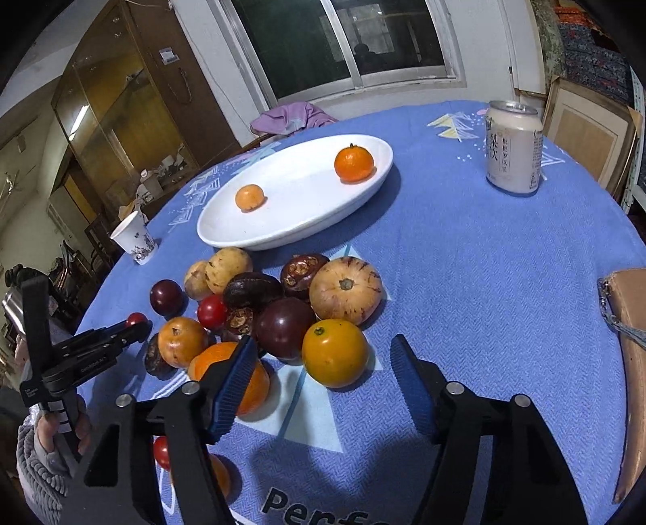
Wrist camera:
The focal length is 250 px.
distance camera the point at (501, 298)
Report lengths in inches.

About 5.4 inches

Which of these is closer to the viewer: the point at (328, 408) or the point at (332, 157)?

The point at (328, 408)

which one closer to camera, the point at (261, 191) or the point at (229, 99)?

The point at (261, 191)

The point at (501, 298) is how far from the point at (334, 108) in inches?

About 55.2 inches

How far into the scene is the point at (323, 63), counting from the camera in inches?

About 41.3 inches

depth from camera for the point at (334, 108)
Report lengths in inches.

About 45.8 inches

